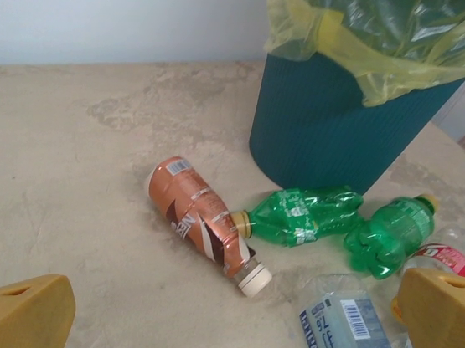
Query: If the yellow cap at <240, 218> stays put and the barcode at <353, 315> is nudged so they separate, which way is the barcode at <353, 315> nudged, right or left, as the camera sees it?
Result: right
Query: If the barcode at <353, 315> is towed to the left on screen, is it being pulled toward the yellow cap at <240, 218>?
Result: yes
Query: Rotate this image 180 degrees: would the yellow cap at <240, 218> then appear higher than the barcode at <353, 315>?
Result: no
